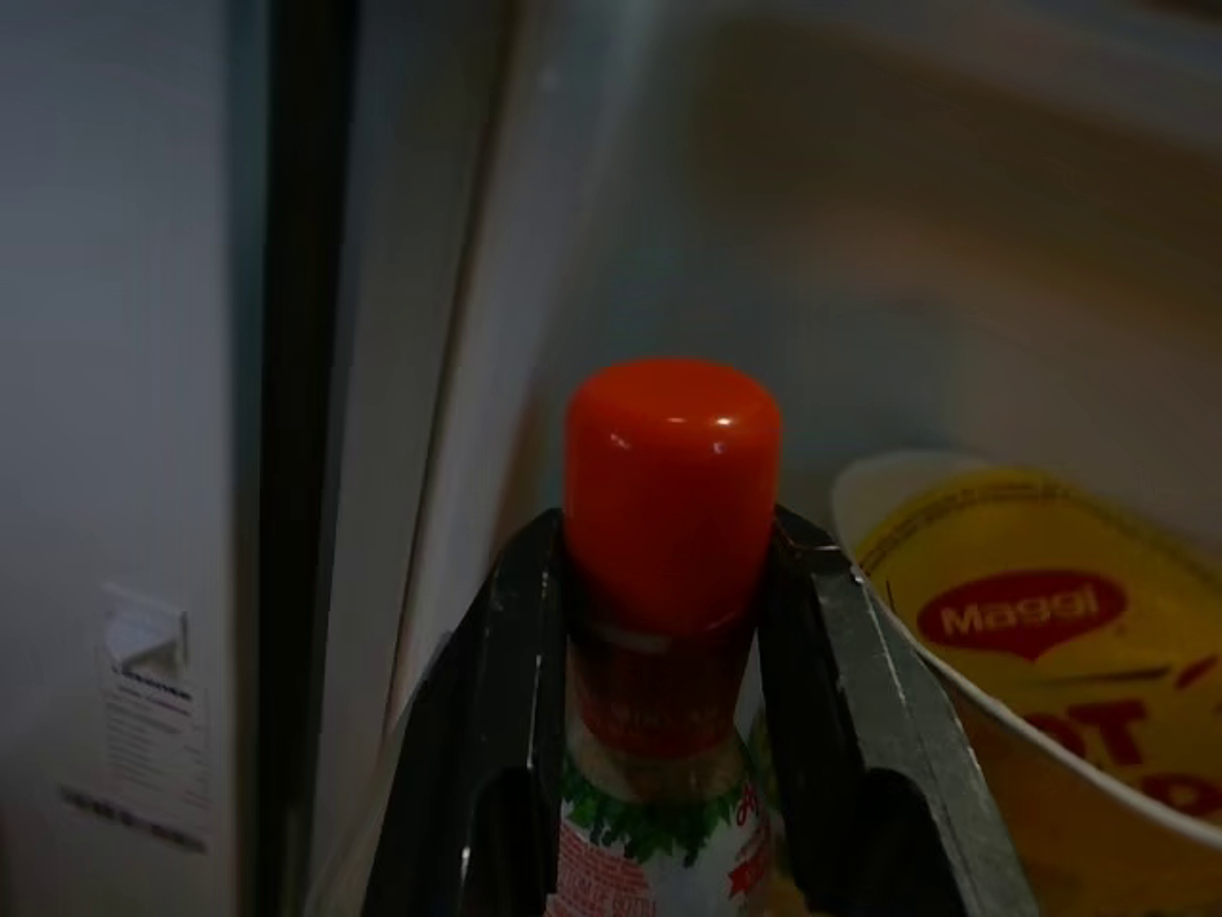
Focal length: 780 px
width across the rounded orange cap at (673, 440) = 1 inch
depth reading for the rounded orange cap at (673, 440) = 3 inches
